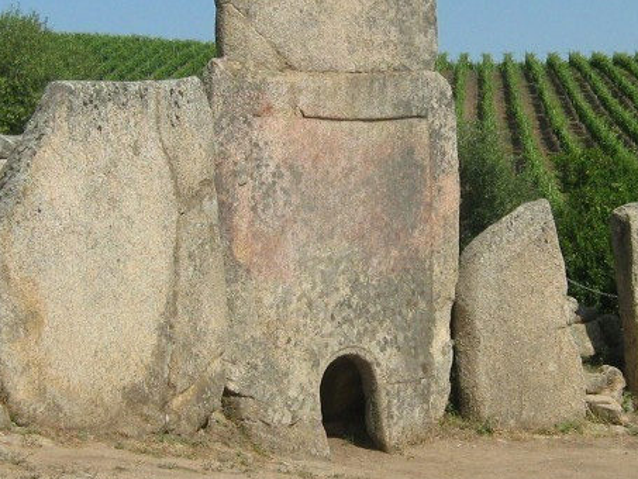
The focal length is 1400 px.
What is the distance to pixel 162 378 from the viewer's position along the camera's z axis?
30.6ft

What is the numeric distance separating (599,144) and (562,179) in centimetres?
1714

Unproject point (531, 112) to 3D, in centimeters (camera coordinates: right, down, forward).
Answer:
(612, -366, 4031)

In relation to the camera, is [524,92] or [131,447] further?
[524,92]

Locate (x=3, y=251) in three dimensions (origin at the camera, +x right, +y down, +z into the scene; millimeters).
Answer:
(-1931, 74, 8636)

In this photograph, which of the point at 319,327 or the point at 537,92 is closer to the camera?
the point at 319,327

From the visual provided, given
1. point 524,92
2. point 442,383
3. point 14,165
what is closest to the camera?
point 14,165

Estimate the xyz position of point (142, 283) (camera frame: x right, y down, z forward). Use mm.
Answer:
(-1157, 292, 9248)

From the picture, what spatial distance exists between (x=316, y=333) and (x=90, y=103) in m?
2.34

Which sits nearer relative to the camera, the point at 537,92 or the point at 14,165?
the point at 14,165

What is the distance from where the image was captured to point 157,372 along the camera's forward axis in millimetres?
9312

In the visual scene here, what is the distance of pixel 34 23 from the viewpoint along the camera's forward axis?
28362mm

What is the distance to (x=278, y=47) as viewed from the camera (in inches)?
395

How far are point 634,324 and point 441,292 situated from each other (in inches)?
78.6

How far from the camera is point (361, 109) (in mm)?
10221

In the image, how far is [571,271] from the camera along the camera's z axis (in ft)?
45.9

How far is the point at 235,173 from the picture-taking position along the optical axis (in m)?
9.78

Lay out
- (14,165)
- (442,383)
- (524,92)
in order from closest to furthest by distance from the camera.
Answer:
(14,165), (442,383), (524,92)

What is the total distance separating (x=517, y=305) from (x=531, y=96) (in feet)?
108

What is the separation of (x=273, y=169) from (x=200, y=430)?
189 centimetres

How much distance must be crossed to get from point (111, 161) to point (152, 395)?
156 centimetres

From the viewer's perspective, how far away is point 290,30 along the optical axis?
1006 cm

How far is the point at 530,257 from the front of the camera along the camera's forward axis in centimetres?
1103
